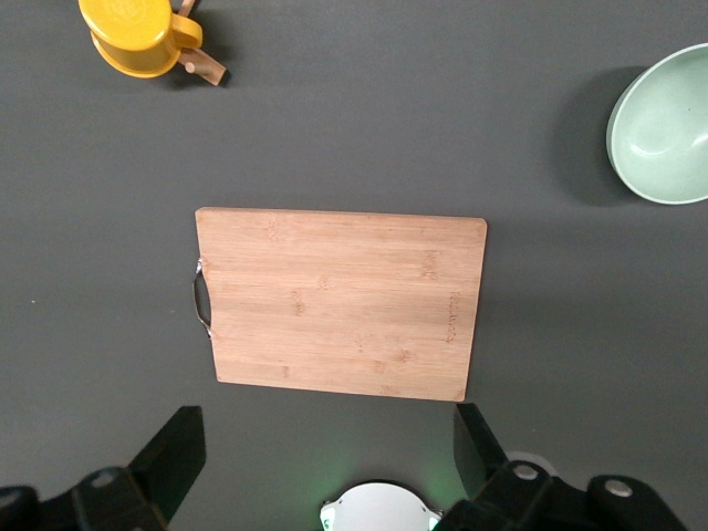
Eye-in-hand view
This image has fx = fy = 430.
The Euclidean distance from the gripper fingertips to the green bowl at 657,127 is 438 mm.
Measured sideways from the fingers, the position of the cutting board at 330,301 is 23 mm left.
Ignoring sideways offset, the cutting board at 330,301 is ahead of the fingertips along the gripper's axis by 352 mm.
